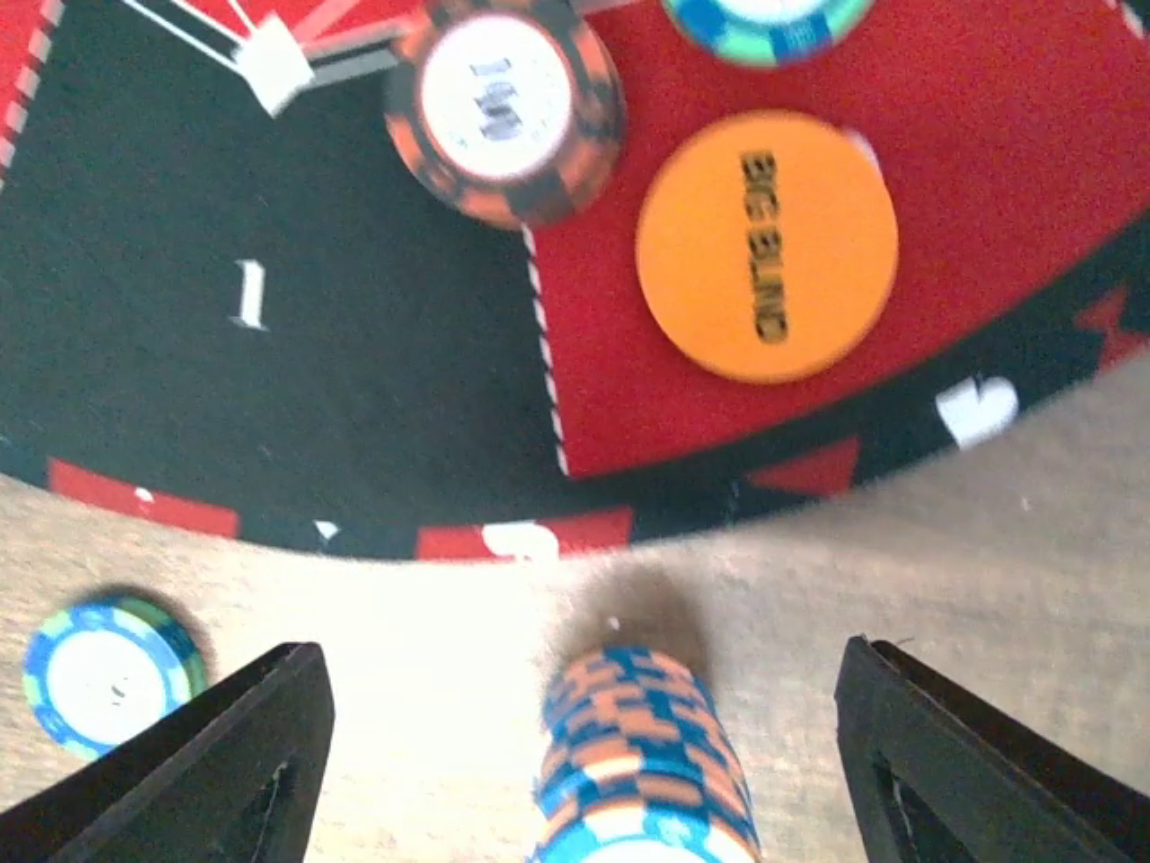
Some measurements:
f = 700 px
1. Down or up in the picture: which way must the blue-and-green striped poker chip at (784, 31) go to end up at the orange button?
down
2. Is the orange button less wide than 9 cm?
Yes.
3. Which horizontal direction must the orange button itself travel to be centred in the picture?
left
